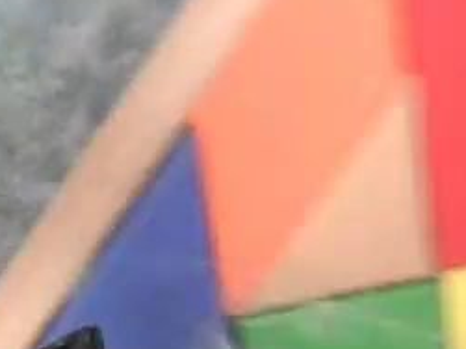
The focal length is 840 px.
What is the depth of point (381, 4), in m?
0.136
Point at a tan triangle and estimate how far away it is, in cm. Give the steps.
Location: (364, 236)
Edge pixels: (325, 198), (429, 274)
Size in the image = √((429 − 325)² + (274 − 198)²) = 129 px
True size ≈ 2.3 cm
Depth = focal length × true size ÷ size in the image = 840 × 2.3 ÷ 129 = 15.0 cm
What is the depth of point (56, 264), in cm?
14.9
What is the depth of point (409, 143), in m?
0.142
